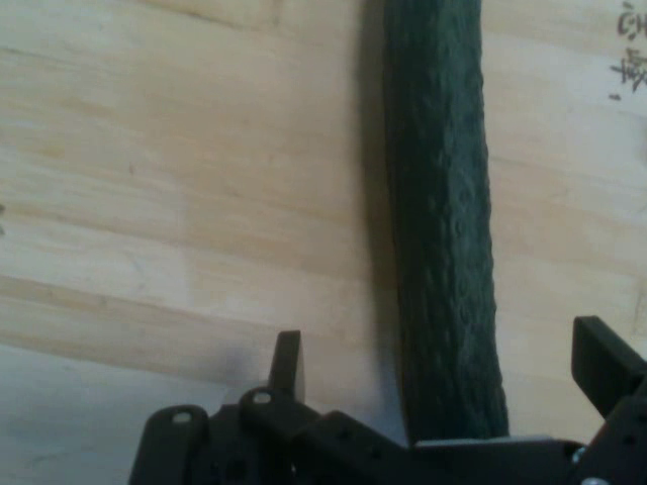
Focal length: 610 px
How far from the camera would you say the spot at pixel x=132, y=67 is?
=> about 23.1 centimetres
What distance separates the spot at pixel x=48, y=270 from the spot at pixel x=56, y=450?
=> about 6.2 centimetres
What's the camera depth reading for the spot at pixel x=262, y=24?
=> about 23.8 centimetres
